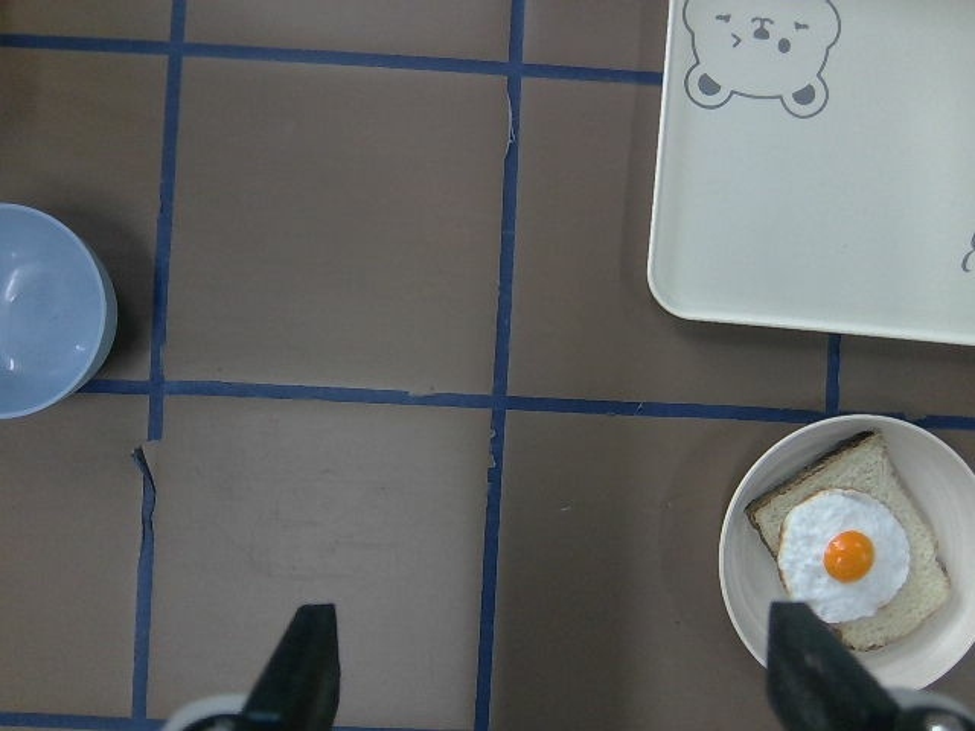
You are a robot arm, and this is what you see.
Q1. Depth estimate for the bread at (858, 465), please. Give it in centimetres. Number only.
A1. 48.8

Q2. How much space is there between your fingertips and the fried egg at (844, 549) in centimetres? Number only.
A2. 39.2

Q3. The bread at (858, 465), relative to the gripper: left side or right side?
A3. right

